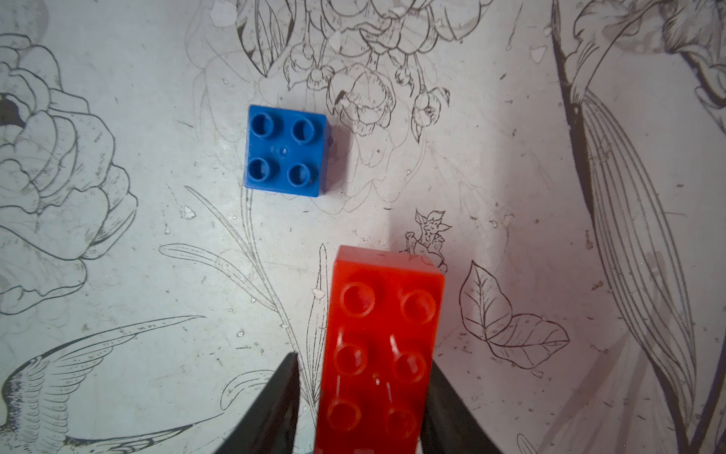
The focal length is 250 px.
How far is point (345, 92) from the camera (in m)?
0.119
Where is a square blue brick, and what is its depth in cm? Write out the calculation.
Position in the image: (288, 136)
Edges: (247, 147), (327, 155)
Apparent span = sqrt((327 - 247)^2 + (155 - 147)^2) = 80 px
Real span ≈ 3.2 cm
Depth = focal length * real span / apparent span = 250 * 3.2 / 80 = 10.0 cm
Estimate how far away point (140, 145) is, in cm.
12.3
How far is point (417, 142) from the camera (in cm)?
12.1
